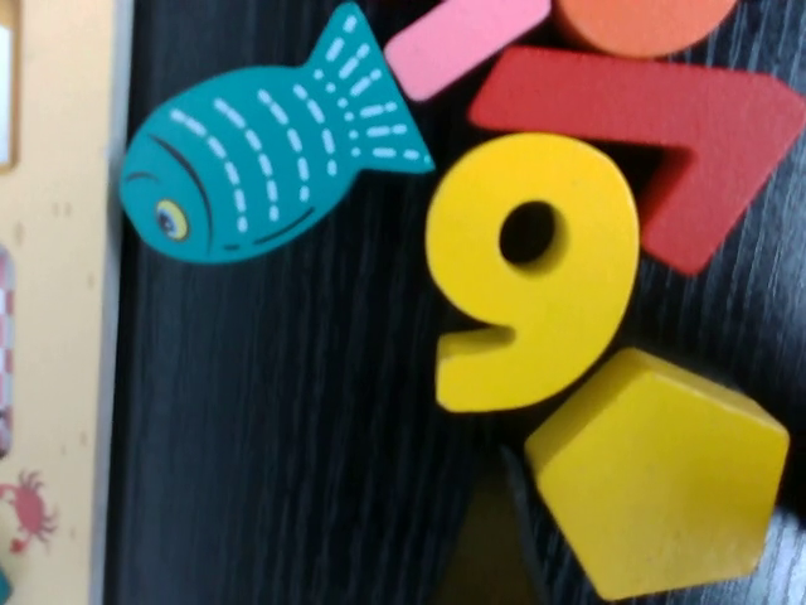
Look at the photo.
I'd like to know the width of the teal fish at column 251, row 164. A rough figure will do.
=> Around 2 centimetres
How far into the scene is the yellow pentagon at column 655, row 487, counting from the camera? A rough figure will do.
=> Around 11 centimetres
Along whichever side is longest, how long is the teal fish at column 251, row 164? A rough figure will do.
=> Around 4 centimetres
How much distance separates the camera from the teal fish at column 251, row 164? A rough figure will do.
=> Around 10 centimetres
